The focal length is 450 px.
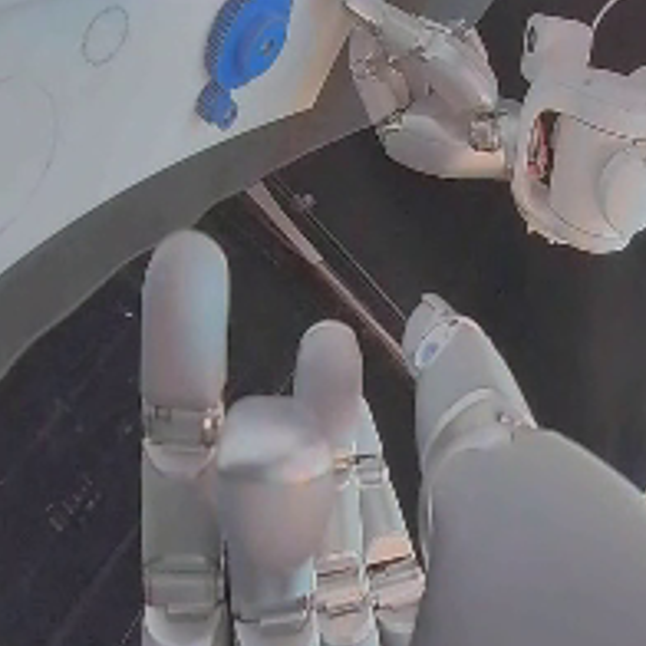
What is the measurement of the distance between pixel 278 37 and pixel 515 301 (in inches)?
41.81

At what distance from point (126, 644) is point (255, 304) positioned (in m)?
0.535

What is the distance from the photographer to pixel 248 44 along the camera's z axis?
261 mm

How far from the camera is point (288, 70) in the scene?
36.0 centimetres

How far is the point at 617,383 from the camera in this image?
1.155 metres

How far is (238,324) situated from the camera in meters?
0.870

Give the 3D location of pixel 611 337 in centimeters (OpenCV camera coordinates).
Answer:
(83.0, -0.2, 112.4)

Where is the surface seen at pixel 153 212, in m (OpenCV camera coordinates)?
(-0.125, -0.067, 0.330)

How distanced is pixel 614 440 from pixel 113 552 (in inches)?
55.58

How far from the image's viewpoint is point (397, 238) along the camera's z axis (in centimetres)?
119.4

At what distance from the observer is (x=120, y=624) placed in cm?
63.8

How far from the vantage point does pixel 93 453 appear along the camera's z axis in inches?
28.65

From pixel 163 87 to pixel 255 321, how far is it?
653 millimetres

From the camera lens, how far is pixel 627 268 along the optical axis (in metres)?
1.056

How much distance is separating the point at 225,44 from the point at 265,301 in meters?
0.668

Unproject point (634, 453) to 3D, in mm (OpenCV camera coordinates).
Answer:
(1035, 314, 1207)

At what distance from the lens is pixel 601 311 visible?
1.113 metres
